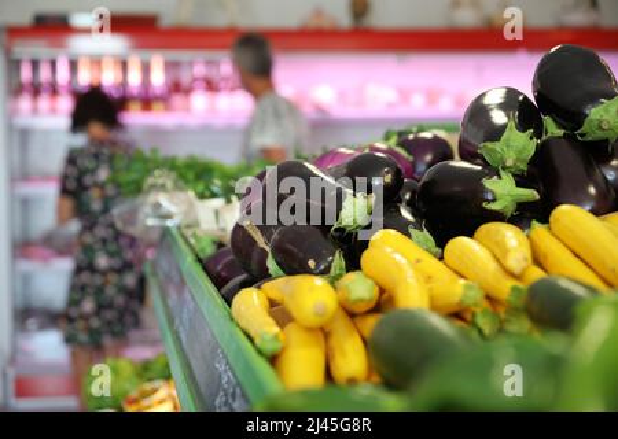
What is the direct line distance between the spot at pixel (460,251) and the green zucchini at (412,345)? about 0.35 meters
Guess how far the spot at pixel (393,349) is from the lens. about 1.46 meters
how far between the purple eggplant at (467,198) and the yellow squash at (415,257) about 0.21 meters
Let me check the distance from the spot at pixel (393,358) to the spot at pixel (393,349). about 0.01 meters
Give me the range from the camera to the green zucchini at (412,345). about 1.43 meters
